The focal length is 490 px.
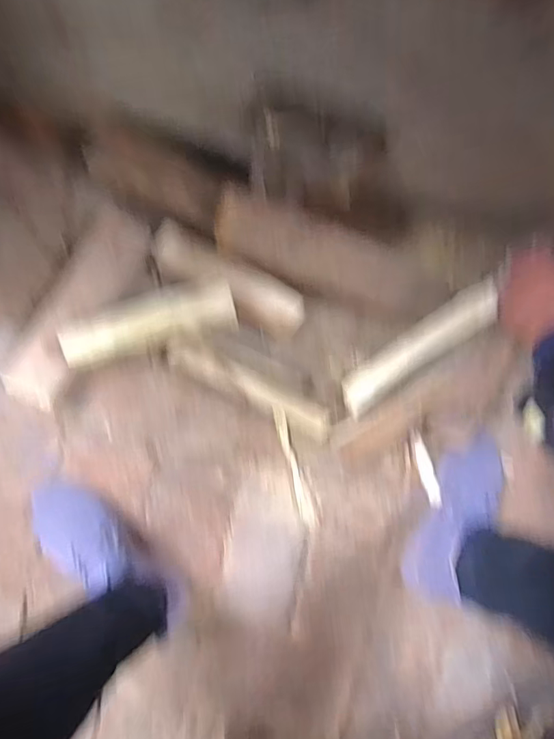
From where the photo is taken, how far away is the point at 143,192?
0.629 meters

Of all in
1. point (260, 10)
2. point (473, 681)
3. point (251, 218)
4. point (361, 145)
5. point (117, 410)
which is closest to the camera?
point (260, 10)

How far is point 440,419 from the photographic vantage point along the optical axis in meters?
0.638

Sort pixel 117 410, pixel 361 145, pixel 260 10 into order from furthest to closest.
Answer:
1. pixel 117 410
2. pixel 361 145
3. pixel 260 10

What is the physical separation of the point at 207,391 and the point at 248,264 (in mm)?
174

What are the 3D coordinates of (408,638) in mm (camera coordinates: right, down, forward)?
(194, 402, 691)

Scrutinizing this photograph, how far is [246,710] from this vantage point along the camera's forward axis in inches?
26.33

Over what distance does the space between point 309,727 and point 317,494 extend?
14.06 inches

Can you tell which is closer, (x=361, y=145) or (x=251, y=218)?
(x=361, y=145)

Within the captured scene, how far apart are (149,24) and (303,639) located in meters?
0.734

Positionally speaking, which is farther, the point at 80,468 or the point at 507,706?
the point at 507,706

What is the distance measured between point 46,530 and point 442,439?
537 mm

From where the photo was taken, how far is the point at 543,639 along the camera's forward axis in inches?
19.79

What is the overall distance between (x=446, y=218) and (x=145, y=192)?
382mm

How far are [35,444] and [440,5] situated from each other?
60.2 cm

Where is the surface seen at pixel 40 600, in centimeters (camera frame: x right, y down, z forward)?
(-31.0, 30.7, 62.3)

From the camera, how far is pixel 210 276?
617mm

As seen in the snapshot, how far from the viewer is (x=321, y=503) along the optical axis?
2.213 ft

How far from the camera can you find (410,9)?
1.254 ft

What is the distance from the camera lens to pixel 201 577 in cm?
65.4

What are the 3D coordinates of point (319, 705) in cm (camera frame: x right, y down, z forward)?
(6.3, 50.3, 68.5)

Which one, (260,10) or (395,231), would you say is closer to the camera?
(260,10)

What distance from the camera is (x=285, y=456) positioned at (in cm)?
67.0
